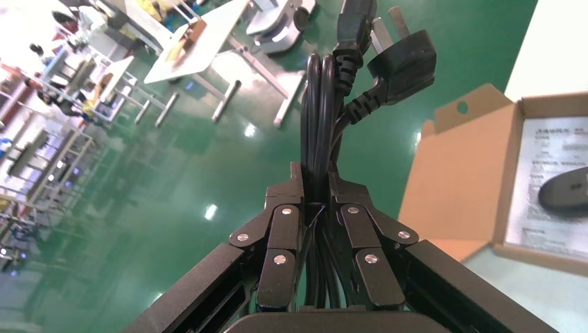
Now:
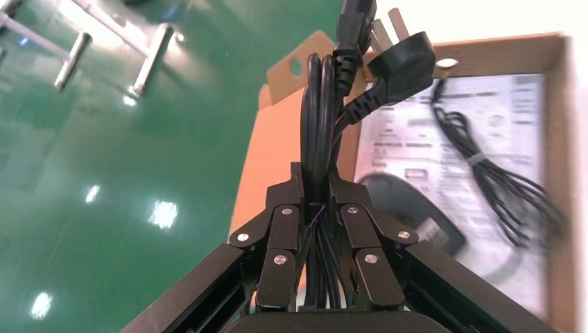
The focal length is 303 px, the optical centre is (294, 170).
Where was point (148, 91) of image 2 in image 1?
[284, 125]
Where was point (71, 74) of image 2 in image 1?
[224, 111]
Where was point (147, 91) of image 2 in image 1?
[284, 126]
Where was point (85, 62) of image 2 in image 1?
[235, 101]
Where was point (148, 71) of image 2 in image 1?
[285, 109]
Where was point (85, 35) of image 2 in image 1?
[237, 81]
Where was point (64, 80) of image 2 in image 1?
[218, 115]
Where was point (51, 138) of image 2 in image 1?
[206, 159]
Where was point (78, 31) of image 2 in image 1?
[232, 78]
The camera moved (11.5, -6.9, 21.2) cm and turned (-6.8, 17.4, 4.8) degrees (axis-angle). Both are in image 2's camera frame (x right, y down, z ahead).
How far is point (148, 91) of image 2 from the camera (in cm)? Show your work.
Match in image 1: (284, 125)
Lens distortion: small
With the camera's turn undone = (284, 125) rotated by (6.8, -17.4, -4.8) degrees = (181, 88)
Shift in x = 181 − 148 = 33 px
Pixels from centre = 181 − 294 = -113 px
Depth = (focal length × move right − pixels from centre × move ahead) ÷ shift = (303 × 11.5 − (-113) × 21.2) ÷ 33 = (3484.5 − (-2395.6)) ÷ 33 = 5880.1 ÷ 33 = 178.2 cm
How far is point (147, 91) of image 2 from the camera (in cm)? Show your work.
Match in image 1: (284, 126)
Lens distortion: small
With the camera's turn undone = (284, 126) rotated by (6.8, -17.4, -4.8) degrees = (181, 89)
Shift in x = 181 − 147 = 34 px
Pixels from centre = 181 − 294 = -113 px
Depth = (focal length × move right − pixels from centre × move ahead) ÷ shift = (303 × 11.5 − (-113) × 21.2) ÷ 34 = (3484.5 − (-2395.6)) ÷ 34 = 5880.1 ÷ 34 = 172.9 cm
